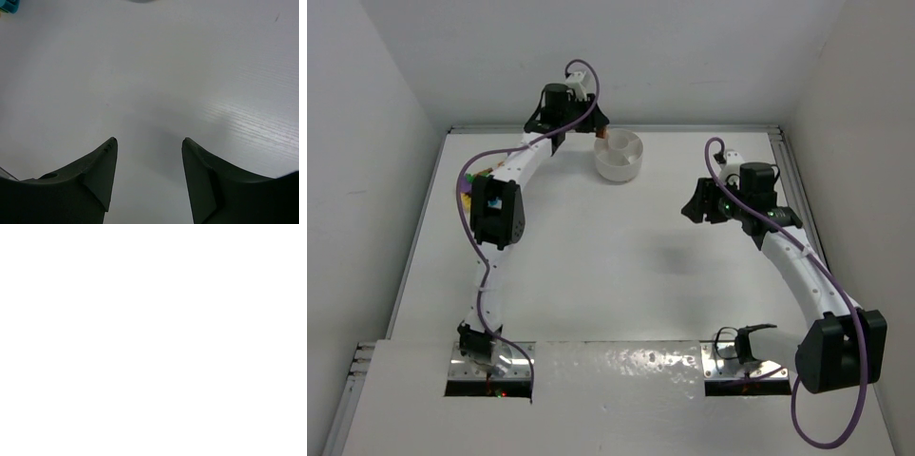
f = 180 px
1. please estimate depth for pixel (95, 15)
about 394 millimetres
2. At what distance from the camera does pixel (243, 64) appear?
about 285 millimetres
3. Tell me the distance from the camera to pixel (153, 153).
about 331 millimetres
4. Can you tell if pixel (196, 141) is closer to the camera than pixel (3, 164)? Answer yes or no.
yes
